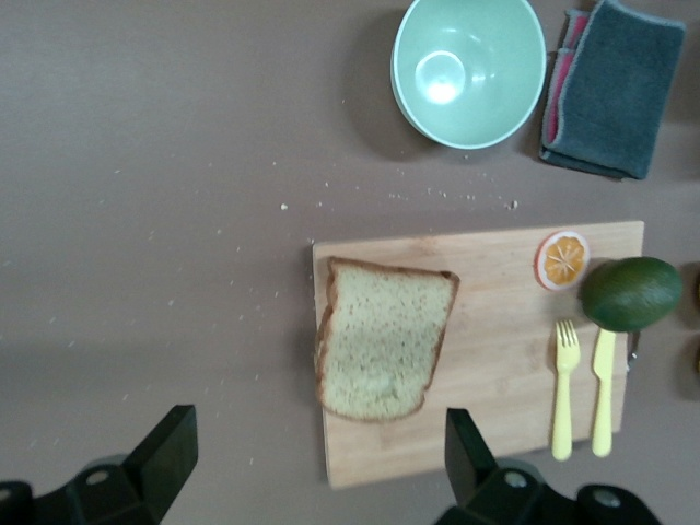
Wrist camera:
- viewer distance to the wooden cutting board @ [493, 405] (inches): 16.7
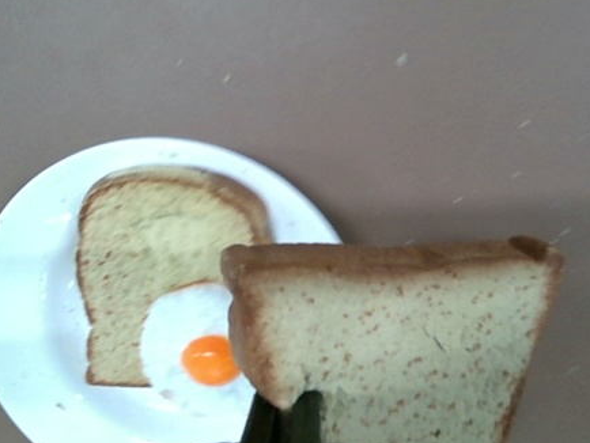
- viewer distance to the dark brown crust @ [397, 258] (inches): 6.8
